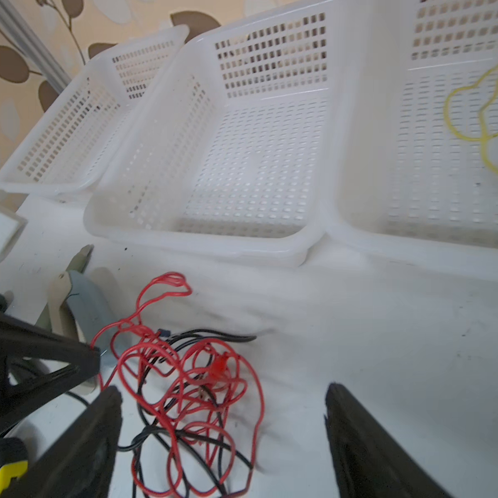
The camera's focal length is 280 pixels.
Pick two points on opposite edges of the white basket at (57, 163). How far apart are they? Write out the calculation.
Physical span ≈ 35.7 cm
Opposite edges: (33, 193), (164, 29)
Span in pixels = sqrt((164 - 33)^2 + (193 - 29)^2) = 210 px
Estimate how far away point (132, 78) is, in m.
0.593
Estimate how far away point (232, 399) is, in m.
0.242
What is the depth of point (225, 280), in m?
0.323
